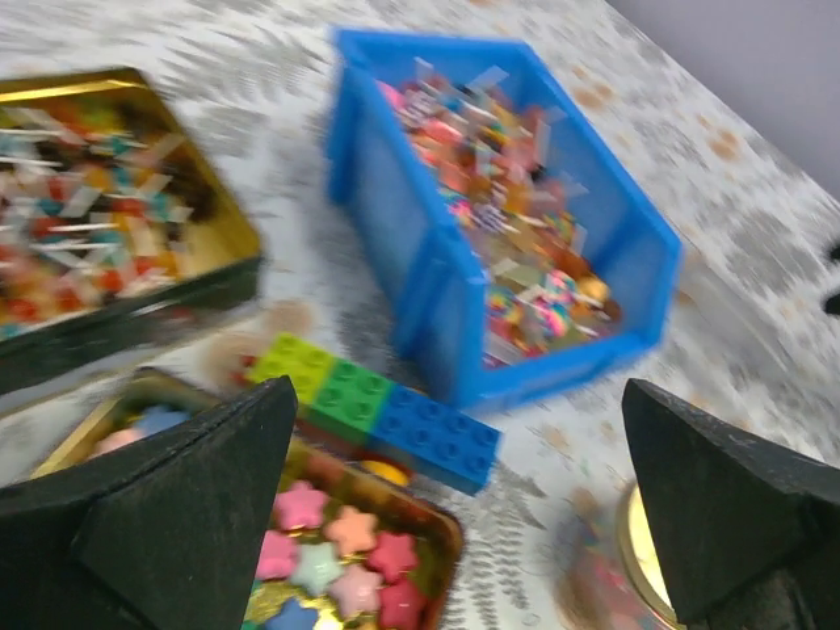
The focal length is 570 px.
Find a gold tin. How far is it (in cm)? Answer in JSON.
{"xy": [612, 596], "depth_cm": 31.7}
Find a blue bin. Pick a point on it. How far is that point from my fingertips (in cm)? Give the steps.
Where the fingertips would meet: pixel (453, 392), depth ≈ 14.9 cm
Blue bin: pixel (429, 276), depth ≈ 29.6 cm
Forward = object depth − fingertip depth = 29.6 − 14.9 = 14.7 cm
Right of the fingertips ≈ -1.5 cm
Down from the fingertips ≈ -4.2 cm
Total distance = √(forward² + right² + down²) = √(14.7² + (-1.5)² + (-4.2)²) = 15.4 cm
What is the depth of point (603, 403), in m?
0.394
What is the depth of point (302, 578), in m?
0.256
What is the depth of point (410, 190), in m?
0.297
